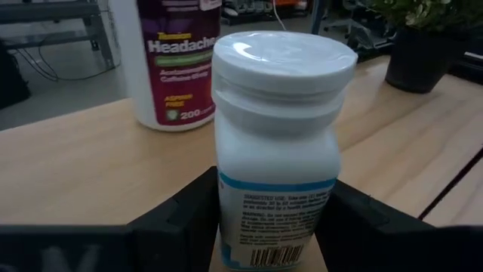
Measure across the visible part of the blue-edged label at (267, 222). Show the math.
Actual size: about 3.2 cm
Edges: (221, 220), (315, 225)
Apparent size = sqrt((315 - 221)^2 + (225 - 220)^2) = 94 px
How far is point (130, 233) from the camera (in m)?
0.034
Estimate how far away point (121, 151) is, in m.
0.144
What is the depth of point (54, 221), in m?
0.108
